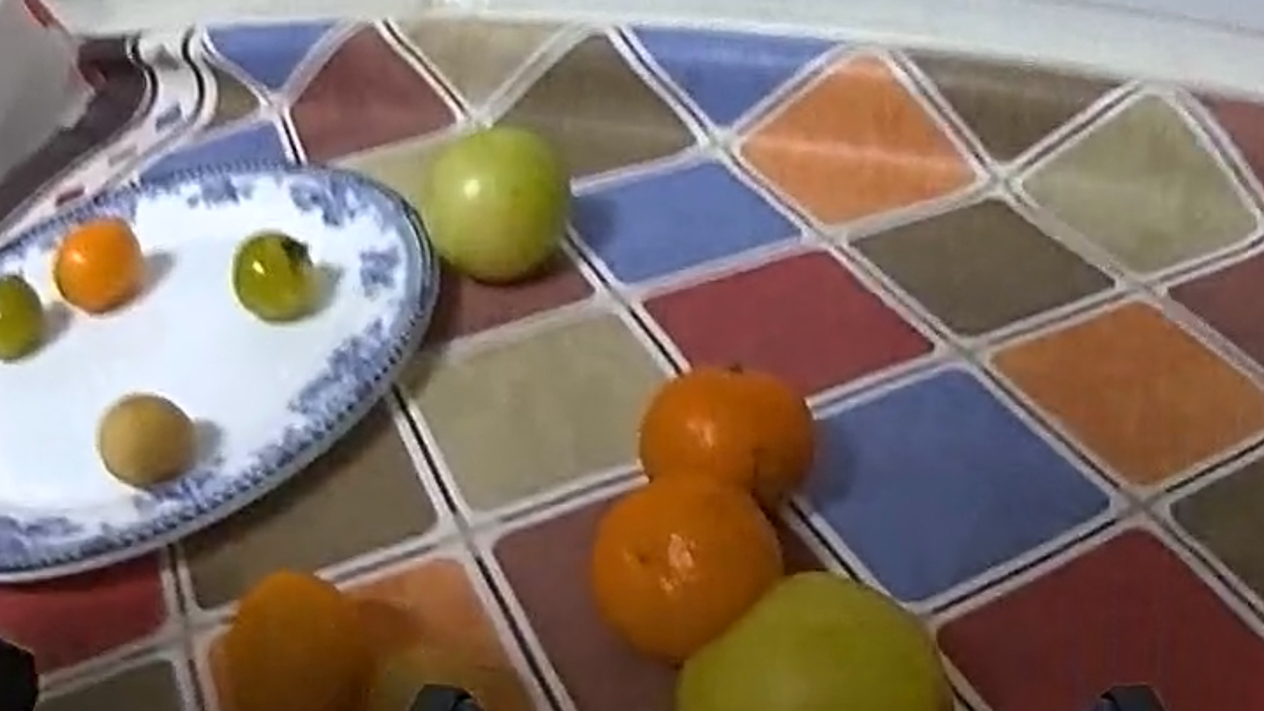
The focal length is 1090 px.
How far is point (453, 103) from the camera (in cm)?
43.8
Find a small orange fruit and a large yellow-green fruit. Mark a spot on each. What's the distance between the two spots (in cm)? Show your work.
Small orange fruit: pixel (684, 549), depth ≈ 21.9 cm
Large yellow-green fruit: pixel (822, 708), depth ≈ 18.1 cm
Gap across the image ≈ 3.5 cm
Depth gap = 21.9 − 18.1 = 3.8 cm
Total distance = √(gap across the image² + depth gap²) = √(3.5² + 3.8²) = 5.2 cm
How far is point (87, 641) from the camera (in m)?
0.230
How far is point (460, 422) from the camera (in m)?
0.295
